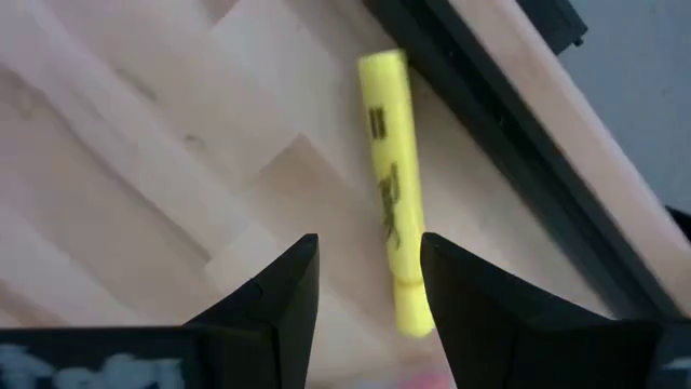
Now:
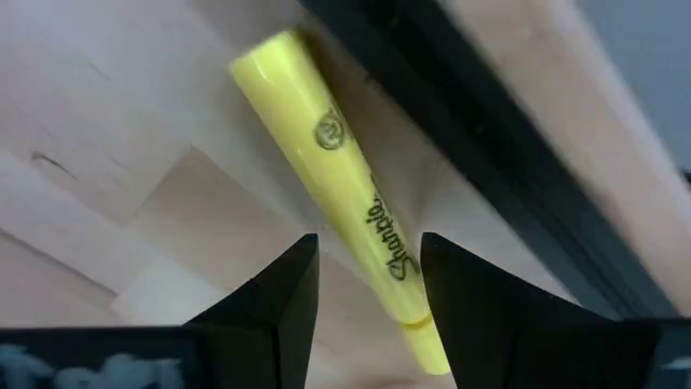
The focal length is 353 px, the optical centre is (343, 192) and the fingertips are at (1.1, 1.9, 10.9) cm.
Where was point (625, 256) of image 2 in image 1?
[615, 231]
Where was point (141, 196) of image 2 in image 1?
[254, 171]
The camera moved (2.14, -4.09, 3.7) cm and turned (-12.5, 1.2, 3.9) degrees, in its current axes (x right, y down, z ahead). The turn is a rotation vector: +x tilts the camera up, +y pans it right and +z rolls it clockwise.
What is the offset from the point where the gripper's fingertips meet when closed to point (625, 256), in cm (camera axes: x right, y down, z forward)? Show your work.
In image 1: (615, 231)
Lens distortion: small
Corrected for the turn = (615, 231) rotated by (12.5, -1.2, -3.9) degrees = (604, 136)
Shift in y = 136 - 256 = -120 px
Pixels from centre = 136 - 192 = -56 px
Depth = (focal length * move down - pixels from centre * move ahead) / shift = (353 * (-4.09) - (-56) * 3.7) / (-120) = (-1443.77 - (-207.2)) / (-120) = -1236.57 / (-120) = 10.3 cm
Right of the camera ~ 8.4 cm
Down from the camera ~ 1.9 cm
Offset = (right, down, depth) - fingertips = (8.4, 1.9, 10.3) - (1.1, 1.9, 10.9) = (7.3, 0.0, -0.6) cm
Between the fingers? no
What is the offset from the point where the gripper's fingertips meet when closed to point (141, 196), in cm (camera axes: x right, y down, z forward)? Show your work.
In image 1: (254, 171)
Lens distortion: small
Corrected for the turn = (254, 171) rotated by (12.5, -1.2, -3.9) degrees = (239, 98)
Shift in x = 239 - 141 = 98 px
Pixels from centre = 239 - 343 = -104 px
Depth = (focal length * move right - pixels from centre * move ahead) / shift = (353 * 2.14 - (-104) * 3.7) / 98 = (755.42 - (-384.8)) / 98 = 1140.22 / 98 = 11.6 cm
Right of the camera = (x - centre x) * depth / focal length = (141 - 343) * 11.6 / 353 = -6.6 cm
Down from the camera = (y - centre y) * depth / focal length = (196 - 192) * 11.6 / 353 = 0.1 cm
Offset = (right, down, depth) - fingertips = (-6.6, 0.1, 11.6) - (1.1, 1.9, 10.9) = (-7.7, -1.8, 0.7) cm
Between the fingers? no
